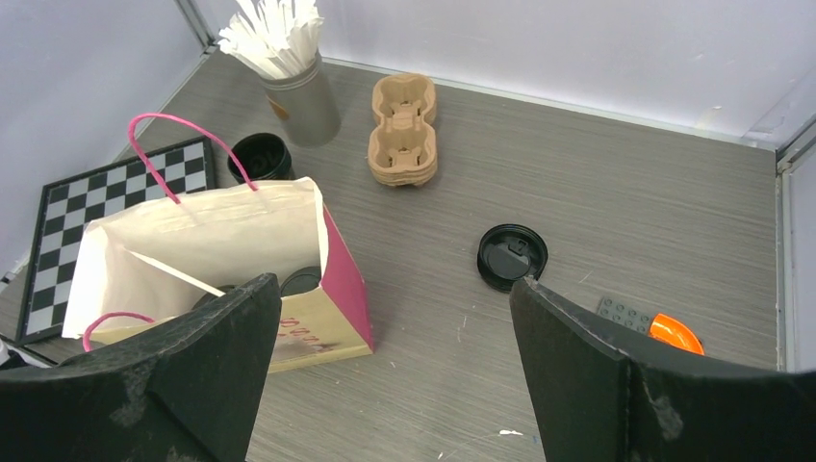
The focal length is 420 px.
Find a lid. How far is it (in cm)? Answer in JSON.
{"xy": [511, 259], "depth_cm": 57.8}
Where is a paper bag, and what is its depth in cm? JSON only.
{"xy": [165, 250], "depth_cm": 43.5}
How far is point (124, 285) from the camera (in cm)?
39.8
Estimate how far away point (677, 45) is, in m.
0.621
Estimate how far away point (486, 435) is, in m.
0.506
